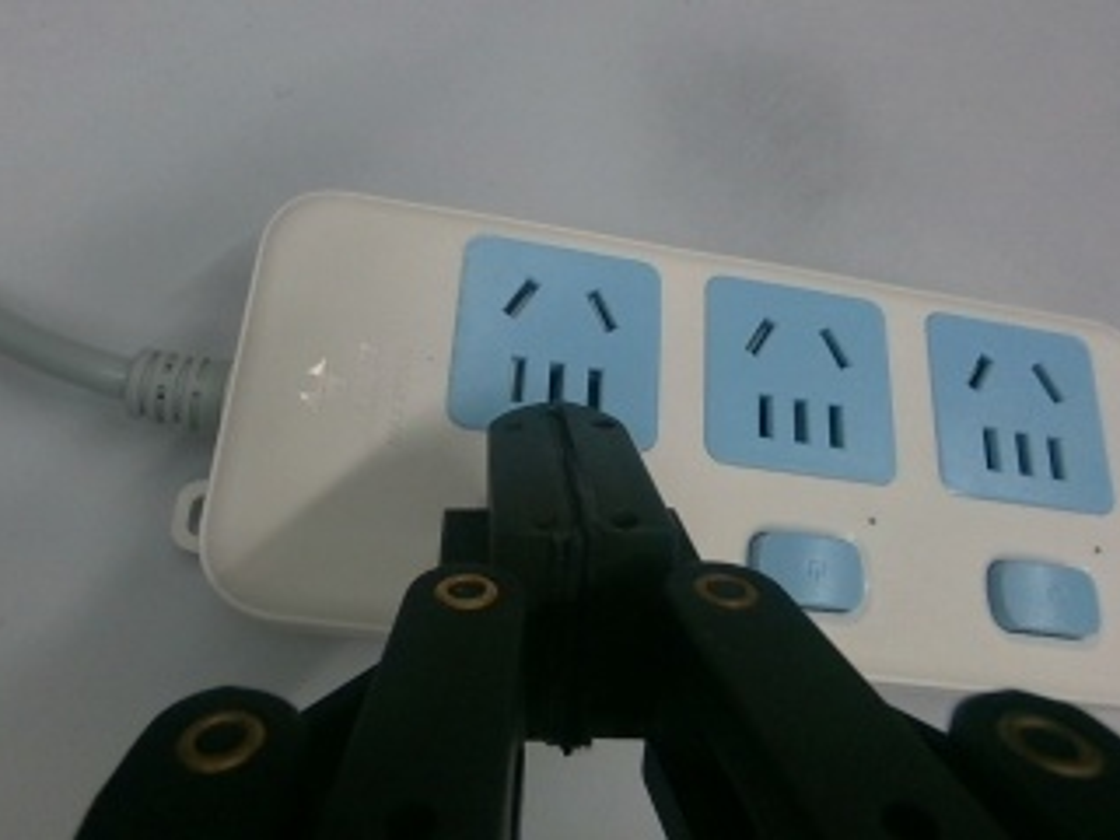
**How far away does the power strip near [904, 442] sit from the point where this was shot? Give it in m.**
0.129 m

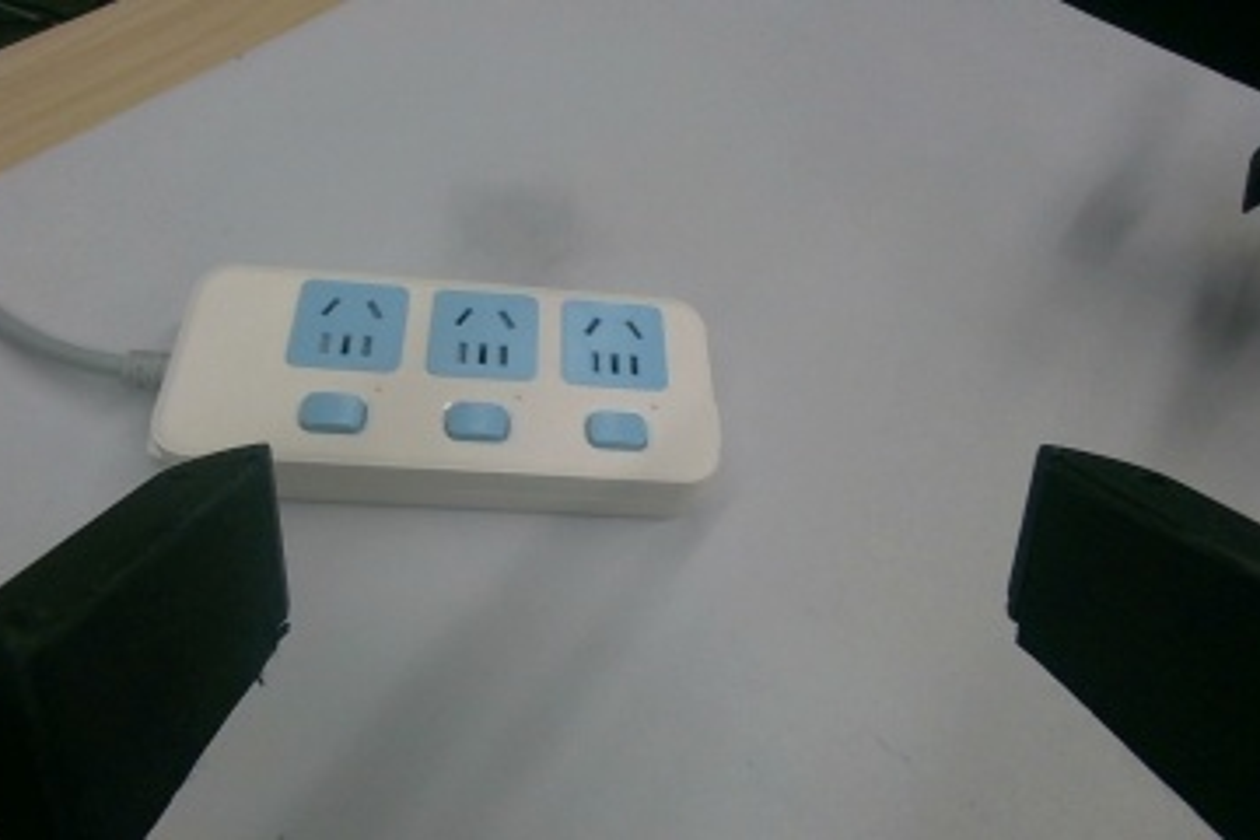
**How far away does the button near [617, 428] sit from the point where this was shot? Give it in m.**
0.231 m

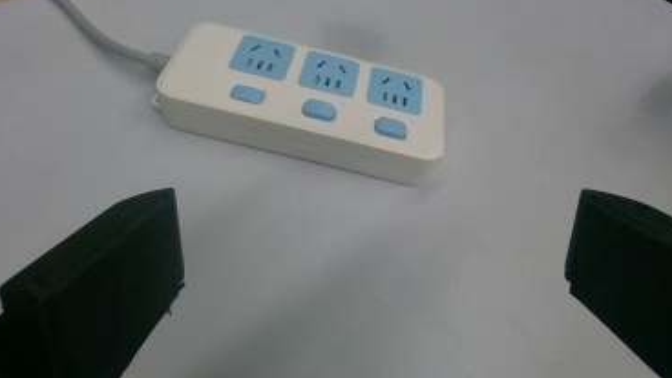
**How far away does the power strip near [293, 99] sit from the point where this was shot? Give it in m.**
0.228 m

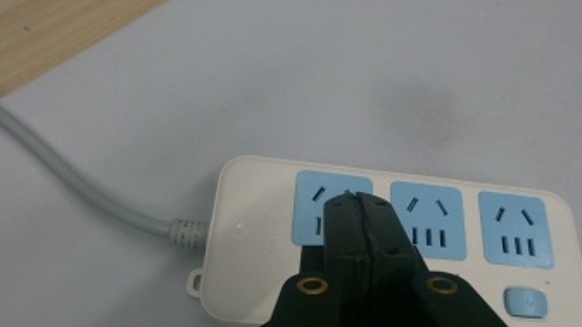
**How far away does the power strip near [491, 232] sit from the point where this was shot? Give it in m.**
0.168 m

